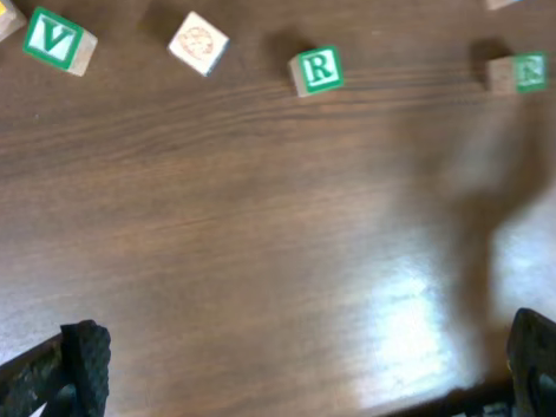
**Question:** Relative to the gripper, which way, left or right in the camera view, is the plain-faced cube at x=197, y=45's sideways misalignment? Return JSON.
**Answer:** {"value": "left"}

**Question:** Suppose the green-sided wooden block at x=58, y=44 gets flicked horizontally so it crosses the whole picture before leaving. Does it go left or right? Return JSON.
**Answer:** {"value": "right"}

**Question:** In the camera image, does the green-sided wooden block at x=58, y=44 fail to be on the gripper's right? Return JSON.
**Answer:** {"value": "yes"}

